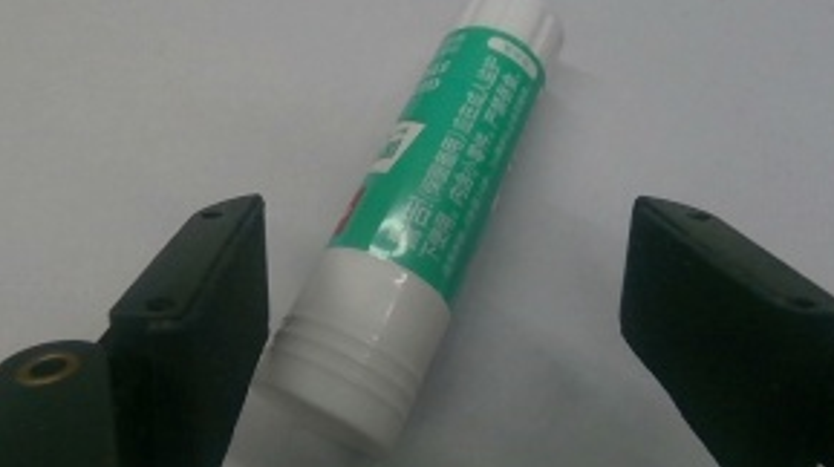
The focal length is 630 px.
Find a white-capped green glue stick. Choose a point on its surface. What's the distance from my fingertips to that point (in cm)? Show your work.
Where the fingertips would meet: at (427, 235), depth ≈ 11.2 cm
White-capped green glue stick: at (353, 344), depth ≈ 9.6 cm
Ahead = object depth - fingertip depth = 9.6 - 11.2 = -1.6 cm
Right of the fingertips ≈ -1.3 cm
Down from the fingertips ≈ 1.6 cm
Total distance = √(ahead² + right² + down²) = √((-1.6)² + (-1.3)² + 1.6²) = 2.6 cm
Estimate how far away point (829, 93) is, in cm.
14.6
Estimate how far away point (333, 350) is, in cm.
9.5
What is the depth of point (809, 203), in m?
0.13
